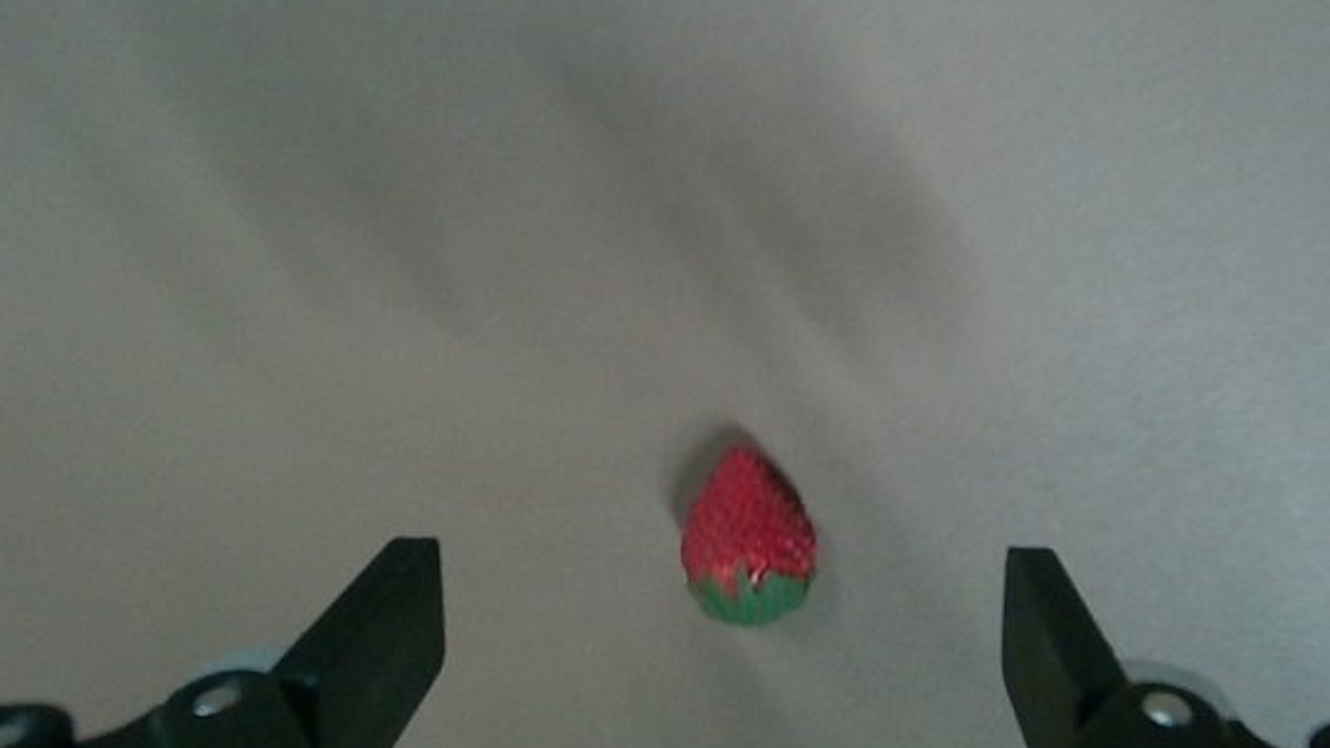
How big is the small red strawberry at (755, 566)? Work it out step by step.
True size ≈ 3.5 cm
Opposite edges: (711, 476), (780, 615)
Size in pixels = sqrt((780 - 711)^2 + (615 - 476)^2) = 155 px
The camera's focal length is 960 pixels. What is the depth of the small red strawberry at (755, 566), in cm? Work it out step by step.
Distance = focal length * true size / size in pixels = 960 * 3.5 / 155 = 21.7 cm
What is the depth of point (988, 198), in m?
0.215
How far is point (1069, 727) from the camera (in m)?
0.116
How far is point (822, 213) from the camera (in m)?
0.220
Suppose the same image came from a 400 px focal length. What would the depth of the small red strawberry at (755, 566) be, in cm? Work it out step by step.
Distance = focal length * true size / size in pixels = 400 * 3.5 / 155 = 9.0 cm
